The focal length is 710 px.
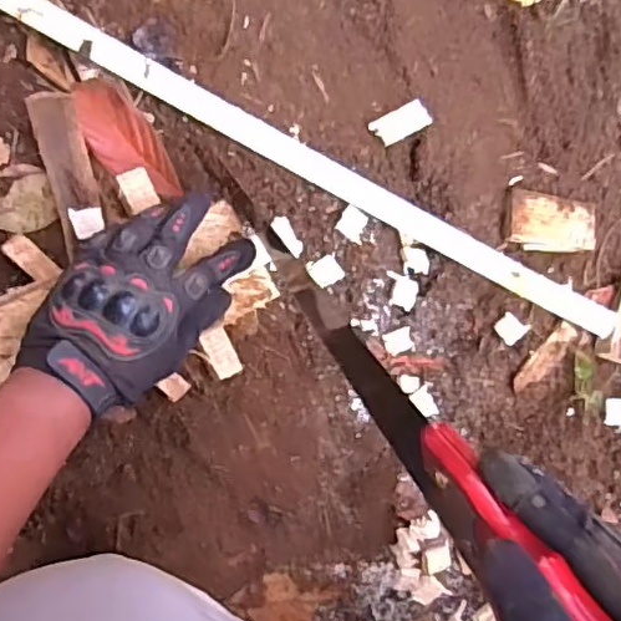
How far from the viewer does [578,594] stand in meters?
0.303

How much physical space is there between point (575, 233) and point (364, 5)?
0.967 feet

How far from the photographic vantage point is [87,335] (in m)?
0.481

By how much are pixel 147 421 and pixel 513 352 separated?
0.347 m

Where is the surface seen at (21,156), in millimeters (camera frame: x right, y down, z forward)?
(-249, -133, 615)

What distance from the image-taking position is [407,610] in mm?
652

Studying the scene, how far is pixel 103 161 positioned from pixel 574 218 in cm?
44.2

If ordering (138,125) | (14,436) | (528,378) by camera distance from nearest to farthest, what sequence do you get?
(14,436) → (138,125) → (528,378)

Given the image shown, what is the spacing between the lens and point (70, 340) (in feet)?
1.555

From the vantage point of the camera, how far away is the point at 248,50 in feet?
2.144

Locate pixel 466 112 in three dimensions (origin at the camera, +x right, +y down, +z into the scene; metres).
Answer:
(0.151, -0.192, 0.704)

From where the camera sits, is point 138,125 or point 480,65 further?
point 480,65

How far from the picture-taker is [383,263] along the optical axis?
2.245 feet

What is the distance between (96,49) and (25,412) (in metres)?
0.340

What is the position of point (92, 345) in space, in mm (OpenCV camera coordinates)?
(-147, 24, 478)

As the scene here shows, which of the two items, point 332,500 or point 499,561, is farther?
point 332,500

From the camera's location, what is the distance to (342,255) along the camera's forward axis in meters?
0.656

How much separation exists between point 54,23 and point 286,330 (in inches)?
12.95

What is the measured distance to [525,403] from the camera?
0.683 meters

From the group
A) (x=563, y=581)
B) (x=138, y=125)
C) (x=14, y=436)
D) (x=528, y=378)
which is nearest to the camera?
(x=563, y=581)

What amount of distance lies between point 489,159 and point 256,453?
0.358 meters

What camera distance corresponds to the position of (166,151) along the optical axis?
2.072 ft

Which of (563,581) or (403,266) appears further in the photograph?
(403,266)
